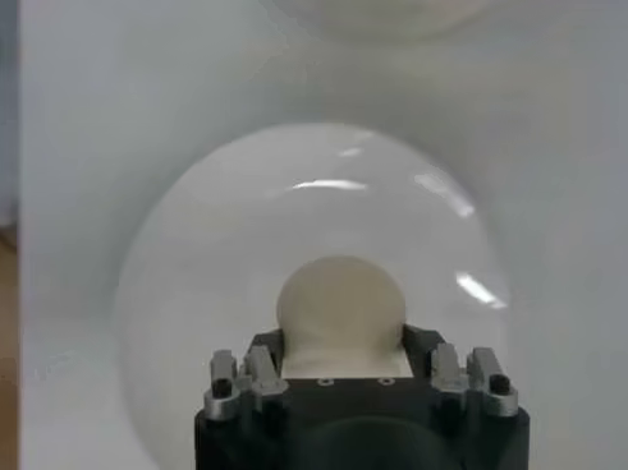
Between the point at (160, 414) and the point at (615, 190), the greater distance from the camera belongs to the point at (615, 190).
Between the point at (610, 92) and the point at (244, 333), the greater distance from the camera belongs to the point at (610, 92).
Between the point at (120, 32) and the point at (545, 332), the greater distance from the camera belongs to the point at (545, 332).
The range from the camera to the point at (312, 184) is 330 mm.
